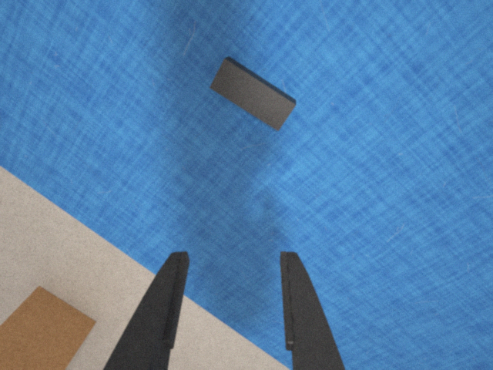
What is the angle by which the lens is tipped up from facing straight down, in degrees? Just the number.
29
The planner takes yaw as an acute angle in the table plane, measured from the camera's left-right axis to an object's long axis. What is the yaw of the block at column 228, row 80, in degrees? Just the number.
31
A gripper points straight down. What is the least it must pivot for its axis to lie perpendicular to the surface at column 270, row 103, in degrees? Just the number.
0
